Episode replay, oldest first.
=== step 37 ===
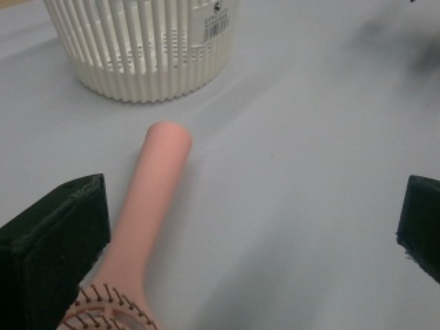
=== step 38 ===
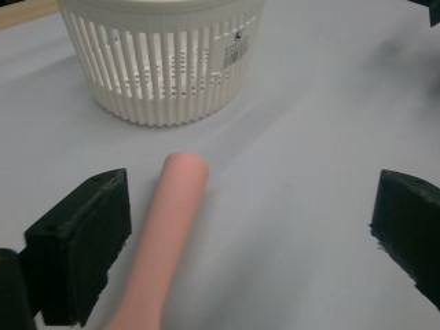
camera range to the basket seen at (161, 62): 0.20 m.
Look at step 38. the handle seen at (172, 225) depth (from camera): 0.17 m.
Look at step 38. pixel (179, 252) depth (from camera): 0.16 m.
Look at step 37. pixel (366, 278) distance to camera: 0.17 m.
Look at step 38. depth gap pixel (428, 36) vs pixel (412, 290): 0.21 m.
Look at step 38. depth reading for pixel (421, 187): 0.08 m.
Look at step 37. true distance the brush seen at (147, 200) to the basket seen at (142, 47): 0.11 m.
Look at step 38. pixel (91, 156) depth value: 0.22 m.
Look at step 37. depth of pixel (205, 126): 0.24 m.
